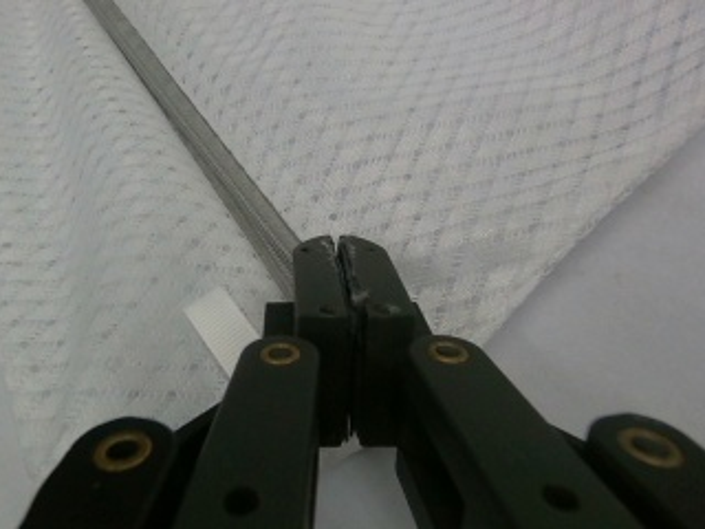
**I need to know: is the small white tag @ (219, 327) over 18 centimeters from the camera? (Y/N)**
N

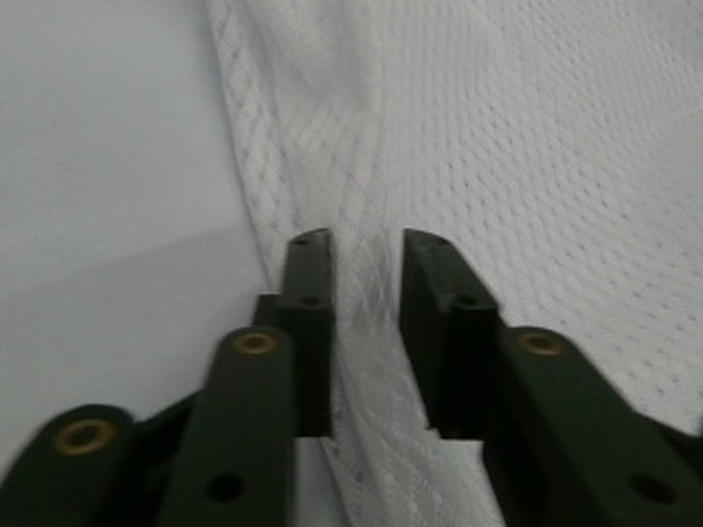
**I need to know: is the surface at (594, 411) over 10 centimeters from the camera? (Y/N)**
N

